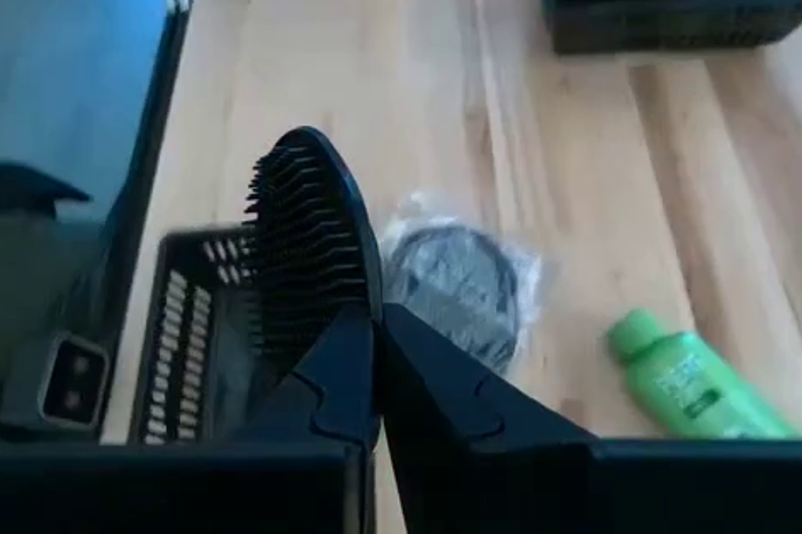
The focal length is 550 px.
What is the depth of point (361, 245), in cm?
11.1
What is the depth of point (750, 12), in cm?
30.8
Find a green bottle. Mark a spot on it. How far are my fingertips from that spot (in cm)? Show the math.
Where the fingertips would meet: pixel (380, 321), depth: about 10.9 cm
Green bottle: pixel (687, 388), depth: about 23.5 cm
Forward = object depth - fingertip depth = 23.5 - 10.9 = 12.6 cm
Right of the fingertips: about 14.4 cm
Down from the fingertips: about 5.1 cm
Distance = sqrt(forward^2 + right^2 + down^2) = sqrt(12.6^2 + 14.4^2 + 5.1^2) = 19.8 cm
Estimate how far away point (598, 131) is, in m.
0.328
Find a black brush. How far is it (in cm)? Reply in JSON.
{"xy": [313, 255], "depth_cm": 12.1}
